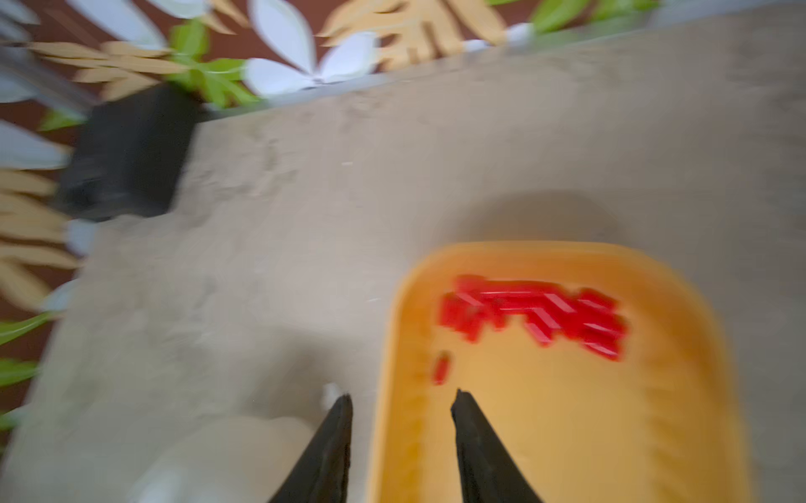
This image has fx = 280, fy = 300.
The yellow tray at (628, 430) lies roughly 169 mm from the fingertips.
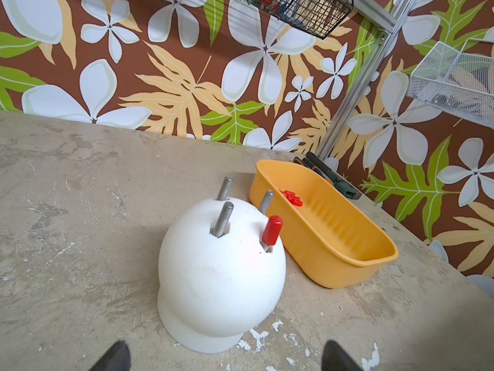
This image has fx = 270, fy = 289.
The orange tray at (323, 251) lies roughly 283 mm from the fingertips.
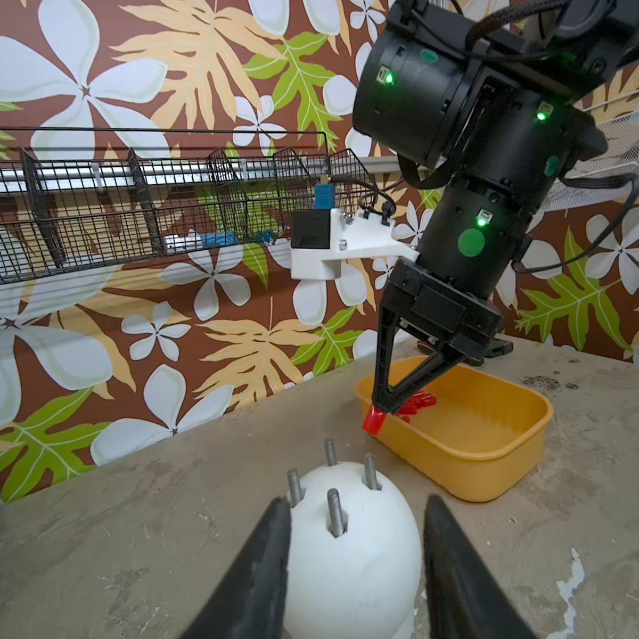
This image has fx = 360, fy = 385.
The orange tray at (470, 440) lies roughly 421 mm from the fingertips.
